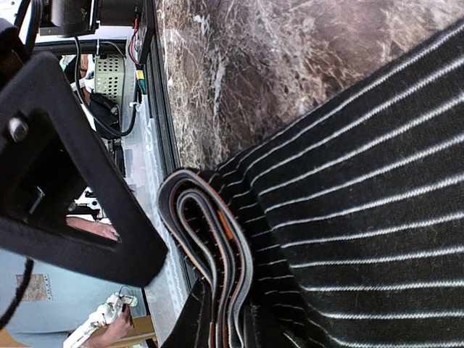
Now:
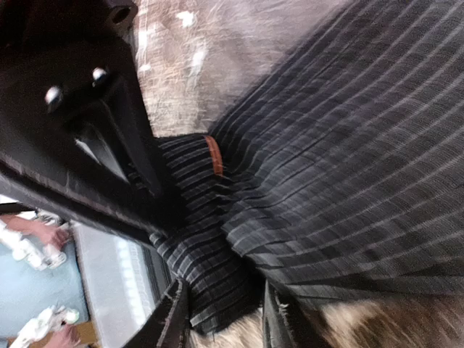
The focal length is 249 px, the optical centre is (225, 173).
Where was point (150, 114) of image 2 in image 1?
[178, 138]
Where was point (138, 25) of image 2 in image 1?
[160, 32]
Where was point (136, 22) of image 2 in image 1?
[159, 28]
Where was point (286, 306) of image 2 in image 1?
on the gripper
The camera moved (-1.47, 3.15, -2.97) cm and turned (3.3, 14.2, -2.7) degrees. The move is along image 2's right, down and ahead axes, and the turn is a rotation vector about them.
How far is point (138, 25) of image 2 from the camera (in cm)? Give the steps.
Same point in image 1: (160, 32)
Lens distortion: too large to triangulate
Depth ≈ 24.4 cm
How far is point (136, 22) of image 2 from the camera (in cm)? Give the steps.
Same point in image 1: (159, 28)
Lens distortion: too large to triangulate
Depth ≈ 24.8 cm
